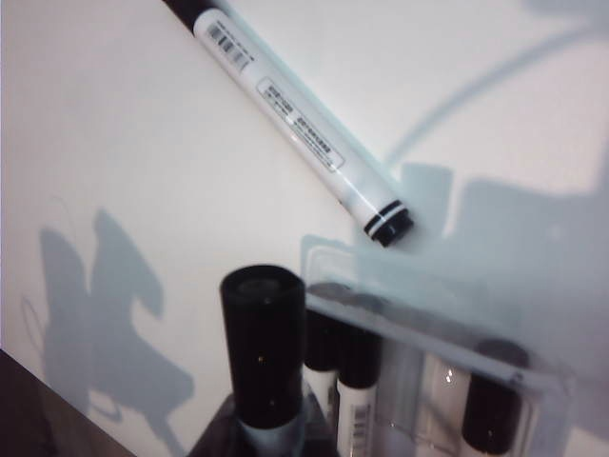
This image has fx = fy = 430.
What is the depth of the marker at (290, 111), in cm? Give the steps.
Actual size: about 1.4 cm
Opposite edges: (275, 125), (306, 98)
Apparent size = sqrt((306 - 275)^2 + (125 - 98)^2) = 41 px
Depth = focal length * actual size / apparent size = 430 * 1.4 / 41 = 14.7 cm
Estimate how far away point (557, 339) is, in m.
0.121
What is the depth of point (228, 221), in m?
0.197
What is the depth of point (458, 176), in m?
0.128
